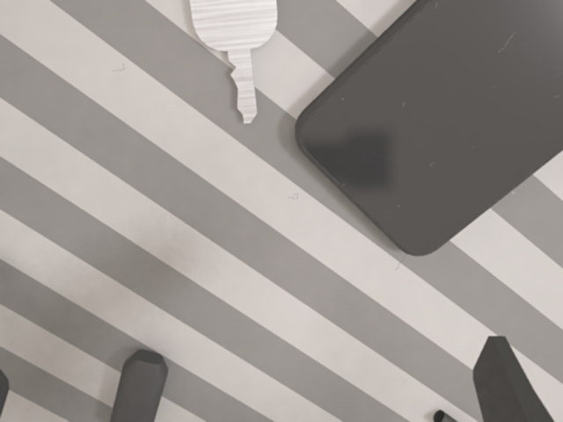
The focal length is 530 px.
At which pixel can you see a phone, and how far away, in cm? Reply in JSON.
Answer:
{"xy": [442, 115], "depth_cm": 17.1}

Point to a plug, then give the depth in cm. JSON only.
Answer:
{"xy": [140, 388], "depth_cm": 21.1}

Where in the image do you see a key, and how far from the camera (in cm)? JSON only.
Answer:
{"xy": [237, 38], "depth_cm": 16.6}

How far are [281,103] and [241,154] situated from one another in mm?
22

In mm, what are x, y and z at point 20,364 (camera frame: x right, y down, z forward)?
(-108, 63, 220)

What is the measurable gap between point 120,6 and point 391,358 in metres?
0.166

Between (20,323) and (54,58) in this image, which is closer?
(54,58)

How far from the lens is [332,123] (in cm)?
17.2

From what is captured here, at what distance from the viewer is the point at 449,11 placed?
0.159m

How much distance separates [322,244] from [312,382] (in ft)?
0.215

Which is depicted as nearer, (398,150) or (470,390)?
(398,150)

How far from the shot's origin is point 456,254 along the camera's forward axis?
0.201 metres

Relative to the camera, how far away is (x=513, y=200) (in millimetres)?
192

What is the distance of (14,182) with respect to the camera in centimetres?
18.8

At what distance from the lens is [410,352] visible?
0.718 ft

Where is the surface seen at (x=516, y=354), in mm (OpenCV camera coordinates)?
(97, 60, 220)

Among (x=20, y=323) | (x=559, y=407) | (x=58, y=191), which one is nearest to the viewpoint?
(x=58, y=191)

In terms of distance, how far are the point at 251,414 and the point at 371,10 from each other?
170 millimetres

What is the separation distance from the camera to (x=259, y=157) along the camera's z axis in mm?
185

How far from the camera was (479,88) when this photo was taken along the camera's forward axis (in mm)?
168
